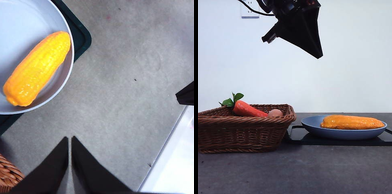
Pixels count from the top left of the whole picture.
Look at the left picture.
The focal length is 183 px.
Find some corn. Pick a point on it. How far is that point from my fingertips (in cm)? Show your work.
Where the fingertips would meet: at (71, 141), depth ≈ 12.3 cm
Corn: at (37, 68), depth ≈ 25.0 cm
Ahead = object depth - fingertip depth = 25.0 - 12.3 = 12.7 cm
Right of the fingertips ≈ -4.5 cm
Down from the fingertips ≈ -6.9 cm
Straight-line distance = √(ahead² + right² + down²) = √(12.7² + (-4.5)² + (-6.9)²) = 15.1 cm
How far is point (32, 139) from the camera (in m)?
0.282
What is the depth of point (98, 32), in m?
0.356
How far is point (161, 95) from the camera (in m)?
0.384
